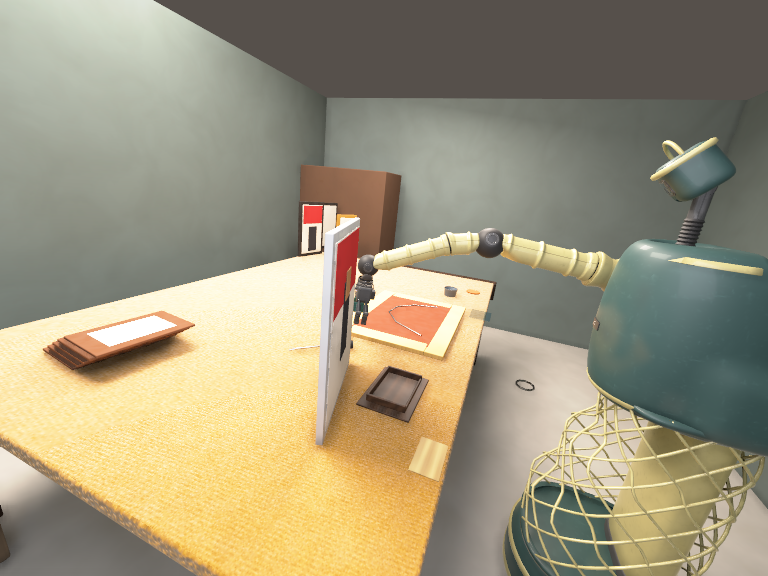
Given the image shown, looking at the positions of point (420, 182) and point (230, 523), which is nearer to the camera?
point (230, 523)

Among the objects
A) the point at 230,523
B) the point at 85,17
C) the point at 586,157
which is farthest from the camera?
the point at 586,157

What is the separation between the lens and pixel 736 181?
2.52 m

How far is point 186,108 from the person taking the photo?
232.7cm

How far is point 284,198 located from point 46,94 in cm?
196.5

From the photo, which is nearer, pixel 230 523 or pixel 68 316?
pixel 230 523

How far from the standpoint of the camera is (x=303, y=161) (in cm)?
368.3

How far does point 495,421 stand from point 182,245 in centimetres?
265.2

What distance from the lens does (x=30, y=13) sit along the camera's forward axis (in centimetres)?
154.5

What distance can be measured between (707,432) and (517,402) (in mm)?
1669

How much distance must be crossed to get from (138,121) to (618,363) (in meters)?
2.83

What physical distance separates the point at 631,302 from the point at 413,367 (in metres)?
0.75

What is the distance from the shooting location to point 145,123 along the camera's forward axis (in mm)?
2099

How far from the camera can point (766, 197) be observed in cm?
218.1

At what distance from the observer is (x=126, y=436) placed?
2.727 ft

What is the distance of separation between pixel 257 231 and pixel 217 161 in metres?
0.75

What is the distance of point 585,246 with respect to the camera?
10.652ft

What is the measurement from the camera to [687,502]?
0.94 meters

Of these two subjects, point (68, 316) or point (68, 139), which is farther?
point (68, 139)

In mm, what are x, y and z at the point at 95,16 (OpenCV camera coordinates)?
(-1582, -1489, 1766)

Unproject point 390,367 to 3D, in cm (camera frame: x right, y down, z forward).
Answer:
(2.5, 30.2, 122.4)

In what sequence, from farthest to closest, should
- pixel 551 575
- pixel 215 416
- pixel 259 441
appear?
pixel 551 575 → pixel 215 416 → pixel 259 441

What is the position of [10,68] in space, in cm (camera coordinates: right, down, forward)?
(-176.4, -103.6, 152.1)
